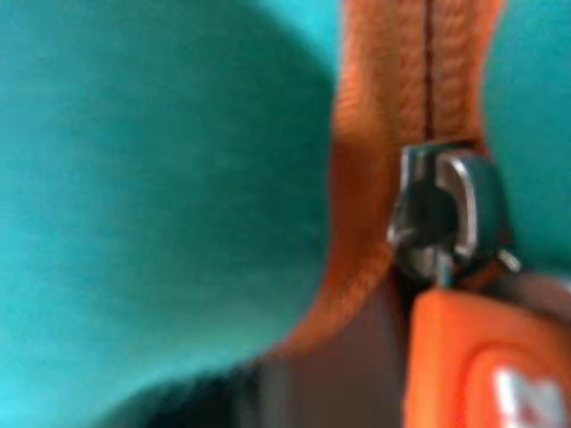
[INFO] lens-to-spot at [194, 270] distance: 88mm
[INFO] distance from camera to the spot at [508, 390]: 74mm
[INFO] viewer distance to the spot at [445, 78]: 104mm
[INFO] the spot at [260, 44]/the spot at [388, 192] closer to camera: the spot at [260, 44]
[INFO] straight-line distance the spot at [255, 144] to the spot at [508, 390]: 73mm
